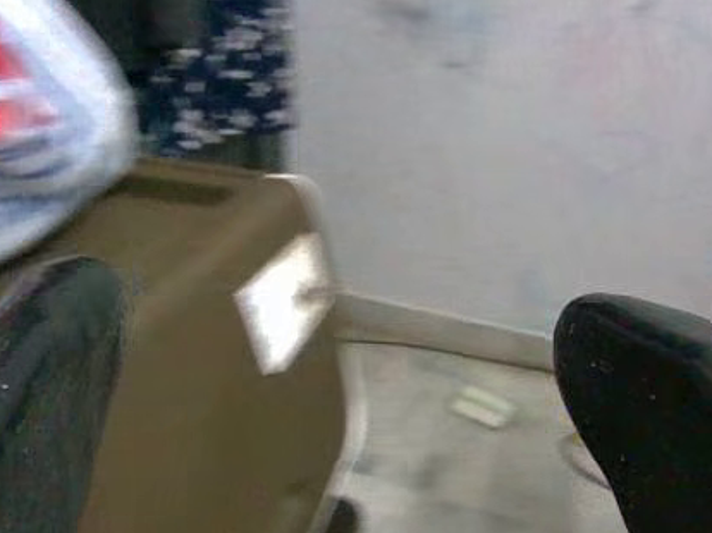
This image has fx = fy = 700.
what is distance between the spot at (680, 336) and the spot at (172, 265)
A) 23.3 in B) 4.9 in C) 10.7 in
C
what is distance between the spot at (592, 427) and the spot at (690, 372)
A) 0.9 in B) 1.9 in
A
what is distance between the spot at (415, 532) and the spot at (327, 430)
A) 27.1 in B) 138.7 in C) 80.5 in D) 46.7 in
A
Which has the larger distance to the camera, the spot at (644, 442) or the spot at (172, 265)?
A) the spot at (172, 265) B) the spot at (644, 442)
A
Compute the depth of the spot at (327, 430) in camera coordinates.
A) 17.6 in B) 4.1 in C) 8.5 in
A
